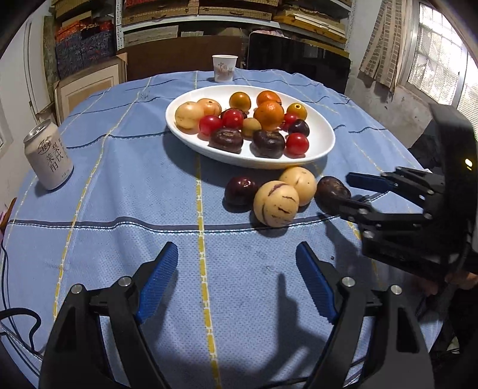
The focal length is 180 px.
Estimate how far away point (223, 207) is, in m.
0.18
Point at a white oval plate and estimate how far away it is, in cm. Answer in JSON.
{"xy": [321, 138], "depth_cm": 24.8}
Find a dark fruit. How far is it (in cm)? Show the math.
Location: (241, 189)
Edge pixels: (234, 205), (246, 177)
Apparent size = sqrt((246 - 234)^2 + (205 - 177)^2) = 30 px
Real size ≈ 2.8 cm
Distance from the camera = focal length * real size / apparent size = 180 * 2.8 / 30 = 16.8 cm
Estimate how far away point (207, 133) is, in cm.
22.4
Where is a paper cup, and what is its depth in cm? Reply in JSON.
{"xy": [224, 64], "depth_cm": 40.8}
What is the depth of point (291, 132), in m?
0.24
